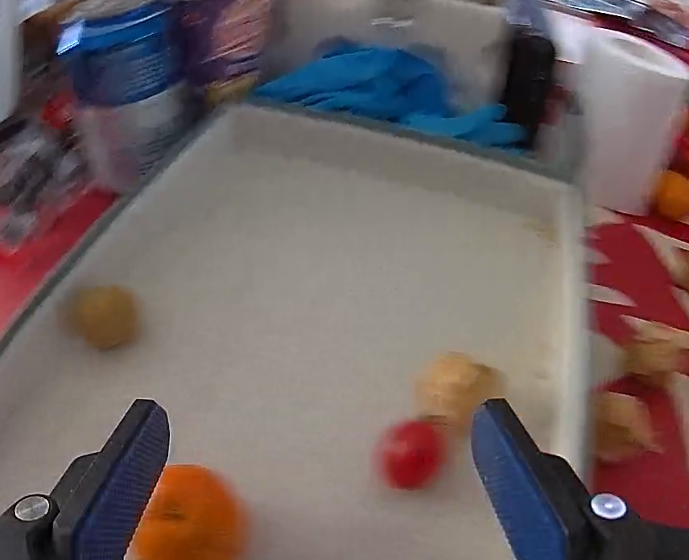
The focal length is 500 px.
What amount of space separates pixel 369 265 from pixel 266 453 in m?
0.105

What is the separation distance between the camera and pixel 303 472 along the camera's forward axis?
0.539 feet

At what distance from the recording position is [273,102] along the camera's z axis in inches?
10.92

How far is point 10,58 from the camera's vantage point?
0.670 feet

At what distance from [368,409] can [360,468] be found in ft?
0.080

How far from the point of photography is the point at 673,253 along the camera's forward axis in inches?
10.37

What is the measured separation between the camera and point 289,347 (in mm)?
201

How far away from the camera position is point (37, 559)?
5.5 centimetres

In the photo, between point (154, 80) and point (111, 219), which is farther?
point (154, 80)

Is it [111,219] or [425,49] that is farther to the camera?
[425,49]

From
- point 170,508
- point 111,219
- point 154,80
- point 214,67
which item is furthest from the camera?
point 214,67

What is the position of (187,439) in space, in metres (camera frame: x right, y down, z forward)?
(-0.057, 0.059, 0.169)

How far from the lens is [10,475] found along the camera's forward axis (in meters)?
0.148

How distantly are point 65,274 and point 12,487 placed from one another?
0.297 feet

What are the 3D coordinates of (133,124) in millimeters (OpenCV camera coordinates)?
(-110, -82, 234)

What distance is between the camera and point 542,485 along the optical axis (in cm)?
7.7

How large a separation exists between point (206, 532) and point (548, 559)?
3.67 inches

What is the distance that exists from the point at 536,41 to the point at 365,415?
0.242 metres

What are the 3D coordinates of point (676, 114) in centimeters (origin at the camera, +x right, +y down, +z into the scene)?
(20.5, -10.0, 24.2)

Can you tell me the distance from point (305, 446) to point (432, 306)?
0.088 metres

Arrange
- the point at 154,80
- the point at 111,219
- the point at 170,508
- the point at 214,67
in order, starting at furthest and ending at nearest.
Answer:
the point at 214,67
the point at 154,80
the point at 111,219
the point at 170,508

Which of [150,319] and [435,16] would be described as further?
[435,16]

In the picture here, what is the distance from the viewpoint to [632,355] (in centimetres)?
19.3
